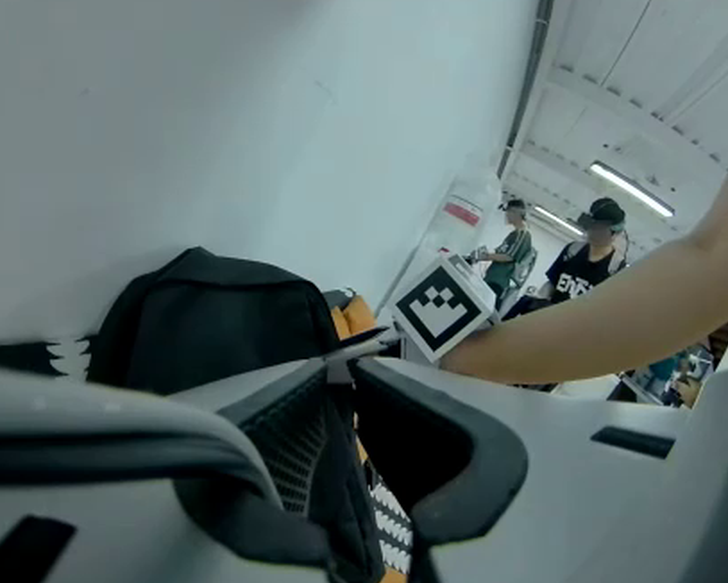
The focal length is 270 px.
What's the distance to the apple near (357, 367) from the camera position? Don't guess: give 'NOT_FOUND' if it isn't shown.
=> NOT_FOUND
Point to a backpack, then give the depth in meters. Don't guess: give 'NOT_FOUND' if it isn't shown.
=> (210, 308), 0.249 meters
